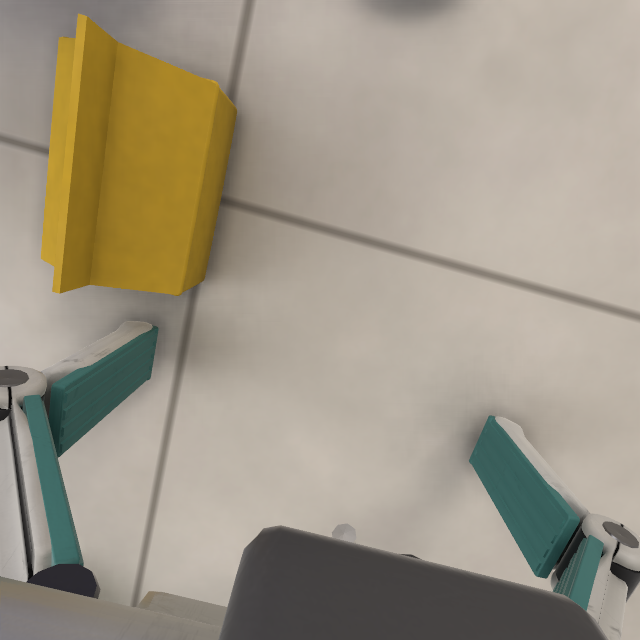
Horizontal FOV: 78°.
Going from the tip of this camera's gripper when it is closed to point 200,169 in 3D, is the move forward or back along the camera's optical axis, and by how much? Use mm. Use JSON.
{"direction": "back", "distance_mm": 45}

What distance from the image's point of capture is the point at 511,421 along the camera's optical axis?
0.550ft

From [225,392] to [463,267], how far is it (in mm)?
119

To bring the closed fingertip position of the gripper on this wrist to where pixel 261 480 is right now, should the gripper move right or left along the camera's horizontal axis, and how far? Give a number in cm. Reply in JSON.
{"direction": "left", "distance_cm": 2.9}

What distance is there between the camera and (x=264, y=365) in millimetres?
176

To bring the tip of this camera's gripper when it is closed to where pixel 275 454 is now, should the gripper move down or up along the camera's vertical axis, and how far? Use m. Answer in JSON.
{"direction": "down", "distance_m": 0.032}

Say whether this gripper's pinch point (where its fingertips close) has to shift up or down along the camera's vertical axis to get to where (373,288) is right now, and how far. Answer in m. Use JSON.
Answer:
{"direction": "up", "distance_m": 0.046}

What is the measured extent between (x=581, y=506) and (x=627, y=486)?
10.1 cm

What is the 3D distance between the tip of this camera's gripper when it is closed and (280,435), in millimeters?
33

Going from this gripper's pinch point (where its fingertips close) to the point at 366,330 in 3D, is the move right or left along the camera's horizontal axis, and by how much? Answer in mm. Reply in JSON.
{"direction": "right", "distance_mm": 20}

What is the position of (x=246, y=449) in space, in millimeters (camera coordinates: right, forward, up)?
(-35, 188, -62)

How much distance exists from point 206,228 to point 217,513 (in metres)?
0.142

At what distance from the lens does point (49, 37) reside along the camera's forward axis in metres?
0.144

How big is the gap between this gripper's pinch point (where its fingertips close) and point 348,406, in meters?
0.019

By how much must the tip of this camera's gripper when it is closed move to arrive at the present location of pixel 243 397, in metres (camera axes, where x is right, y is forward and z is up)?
(-0.035, 0.011, -0.003)

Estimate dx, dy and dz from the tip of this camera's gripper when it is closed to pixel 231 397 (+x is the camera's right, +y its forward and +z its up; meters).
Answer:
(-0.041, 0.011, -0.003)

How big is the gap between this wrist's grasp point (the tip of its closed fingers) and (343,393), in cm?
1.5

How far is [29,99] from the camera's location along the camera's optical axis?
0.149 m

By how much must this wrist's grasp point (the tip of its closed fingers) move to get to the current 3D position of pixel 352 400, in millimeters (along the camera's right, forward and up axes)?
(15, 11, -5)

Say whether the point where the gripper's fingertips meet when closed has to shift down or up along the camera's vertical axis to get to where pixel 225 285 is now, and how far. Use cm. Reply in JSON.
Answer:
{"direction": "up", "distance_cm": 4.7}
